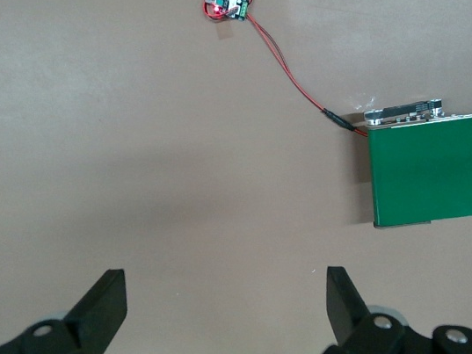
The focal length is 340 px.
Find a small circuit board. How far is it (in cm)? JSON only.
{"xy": [226, 2], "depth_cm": 51.2}
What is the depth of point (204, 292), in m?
0.616
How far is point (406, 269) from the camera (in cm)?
59.7
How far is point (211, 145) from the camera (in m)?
0.566
